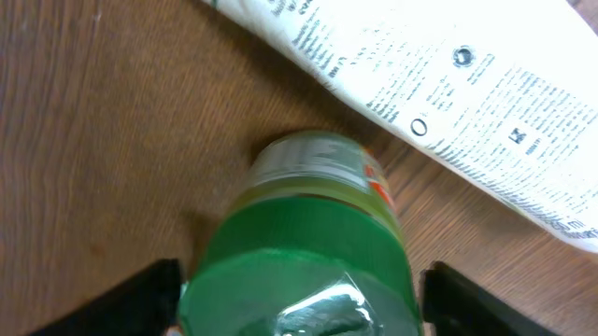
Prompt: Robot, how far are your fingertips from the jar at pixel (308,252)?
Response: 1.3 in.

